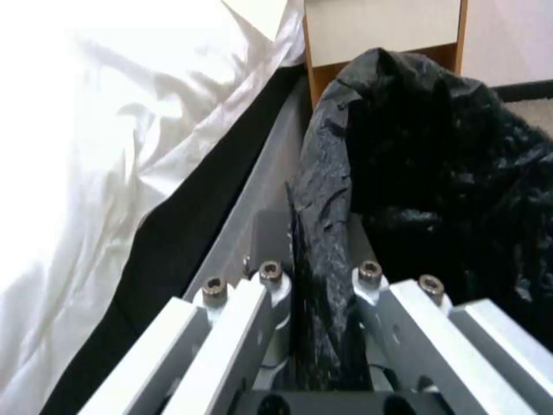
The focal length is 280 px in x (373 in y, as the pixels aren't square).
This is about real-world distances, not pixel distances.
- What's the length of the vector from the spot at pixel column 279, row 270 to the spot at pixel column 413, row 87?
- I'd say 125 mm.
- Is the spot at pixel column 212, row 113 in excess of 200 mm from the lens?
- yes
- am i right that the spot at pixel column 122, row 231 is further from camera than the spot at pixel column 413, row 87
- yes
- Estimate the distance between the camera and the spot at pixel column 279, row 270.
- About 94 mm from the camera.
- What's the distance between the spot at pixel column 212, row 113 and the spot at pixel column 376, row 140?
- Around 341 mm, point to point.
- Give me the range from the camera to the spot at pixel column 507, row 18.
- I'd say 883 mm.
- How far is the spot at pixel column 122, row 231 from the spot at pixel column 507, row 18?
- I get 1170 mm.
